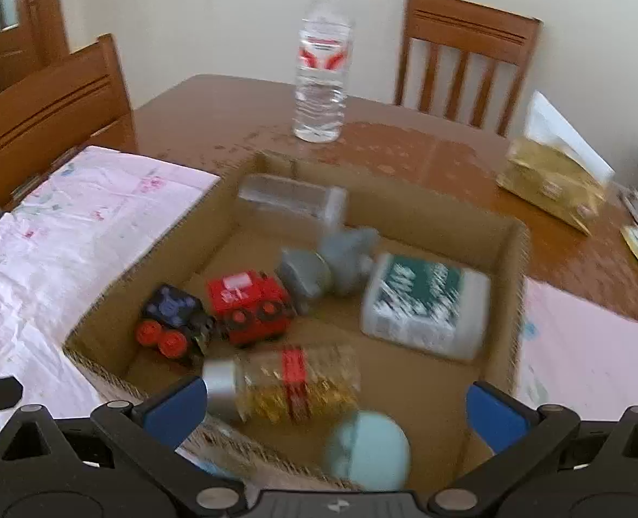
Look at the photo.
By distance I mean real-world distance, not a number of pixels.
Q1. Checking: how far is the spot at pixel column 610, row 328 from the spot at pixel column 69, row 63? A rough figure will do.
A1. 32 inches

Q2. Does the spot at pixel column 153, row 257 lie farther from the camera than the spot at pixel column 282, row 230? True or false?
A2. false

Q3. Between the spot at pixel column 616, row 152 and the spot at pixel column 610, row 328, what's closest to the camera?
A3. the spot at pixel column 610, row 328

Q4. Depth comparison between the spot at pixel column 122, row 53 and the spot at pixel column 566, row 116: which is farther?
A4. the spot at pixel column 122, row 53

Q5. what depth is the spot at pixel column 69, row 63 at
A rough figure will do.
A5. 20 inches

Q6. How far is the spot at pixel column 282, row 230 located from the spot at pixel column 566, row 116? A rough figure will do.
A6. 44 inches

